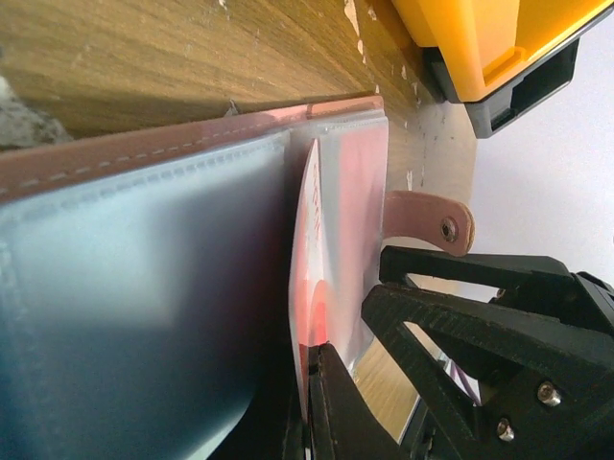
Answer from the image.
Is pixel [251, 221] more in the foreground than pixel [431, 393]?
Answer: yes
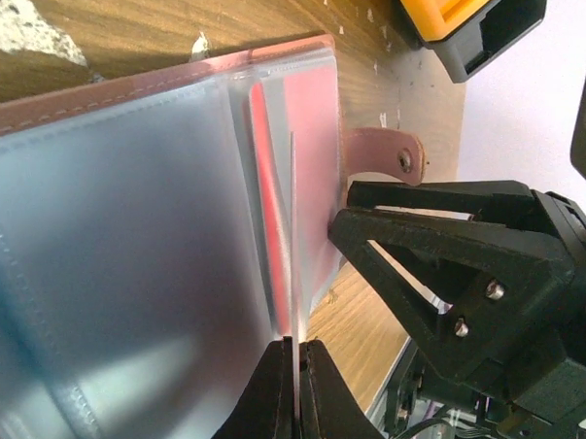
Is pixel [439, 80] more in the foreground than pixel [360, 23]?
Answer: no
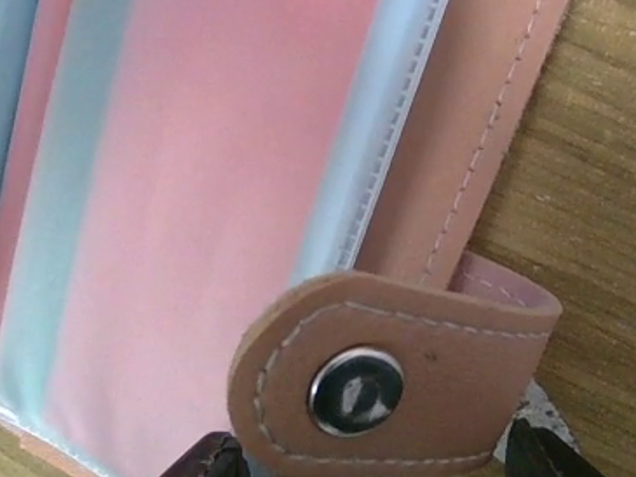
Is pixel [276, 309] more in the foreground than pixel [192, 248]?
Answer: yes
